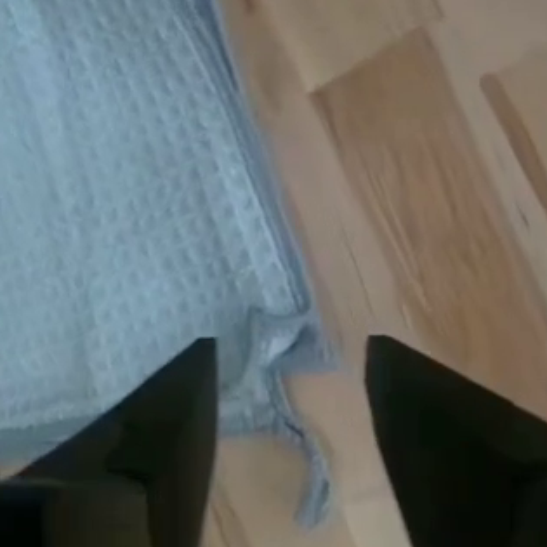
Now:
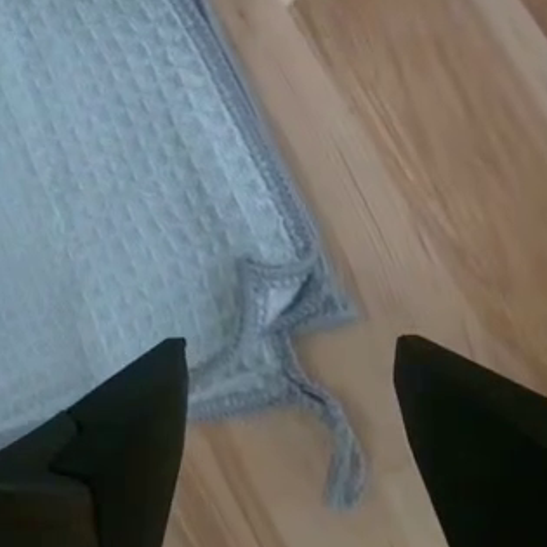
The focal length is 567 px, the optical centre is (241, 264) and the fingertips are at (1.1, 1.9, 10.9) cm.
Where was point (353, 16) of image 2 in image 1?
[365, 114]
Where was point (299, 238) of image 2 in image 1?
[300, 295]
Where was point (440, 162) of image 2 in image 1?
[425, 250]
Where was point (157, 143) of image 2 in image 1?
[181, 194]
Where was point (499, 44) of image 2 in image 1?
[482, 161]
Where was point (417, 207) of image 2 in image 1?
[402, 283]
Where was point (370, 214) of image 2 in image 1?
[363, 284]
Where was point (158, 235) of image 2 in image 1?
[172, 274]
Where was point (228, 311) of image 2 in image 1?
[230, 349]
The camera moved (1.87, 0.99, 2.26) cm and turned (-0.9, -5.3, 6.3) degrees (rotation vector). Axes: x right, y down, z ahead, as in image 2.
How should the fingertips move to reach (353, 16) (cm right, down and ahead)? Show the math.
Match in image 1: (365, 114)
Lens distortion: small
With the camera's turn undone = (365, 114) rotated by (0.9, 5.3, -6.3) degrees = (403, 85)
Disparity in y = 85 - 16 = 69 px
Pixels from centre = 85 - 264 = -179 px
Depth = (focal length * move down - pixels from centre * move ahead) / disparity = (567 * 0.99 - (-179) * 2.26) / 69 = (561.33 - (-404.54)) / 69 = 965.87 / 69 = 14.0 cm
Right of the camera = (x - centre x) * depth / focal length = (353 - 241) * 14.0 / 567 = 2.8 cm
Down from the camera = (y - centre y) * depth / focal length = (16 - 264) * 14.0 / 567 = -6.1 cm
Offset = (right, down, depth) - fingertips = (2.8, -6.1, 14.0) - (1.1, 1.9, 10.9) = (1.7, -8.0, 3.1) cm
Between the fingers? no
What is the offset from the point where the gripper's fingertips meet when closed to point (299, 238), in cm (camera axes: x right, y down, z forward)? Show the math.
Match in image 1: (300, 295)
Lens distortion: small
With the camera's turn undone = (300, 295) rotated by (0.9, 5.3, -6.3) degrees = (356, 277)
Disparity in x = 356 - 299 = 57 px
Pixels from centre = 356 - 241 = 115 px
Depth = (focal length * move right - pixels from centre * move ahead) / disparity = (567 * 1.87 - 115 * 2.26) / 57 = (1060.29 - 259.9) / 57 = 800.39 / 57 = 14.0 cm
Right of the camera = (x - centre x) * depth / focal length = (299 - 241) * 14.0 / 567 = 1.4 cm
Down from the camera = (y - centre y) * depth / focal length = (238 - 264) * 14.0 / 567 = -0.6 cm
Offset = (right, down, depth) - fingertips = (1.4, -0.6, 14.0) - (1.1, 1.9, 10.9) = (0.3, -2.5, 3.1) cm
Between the fingers? no
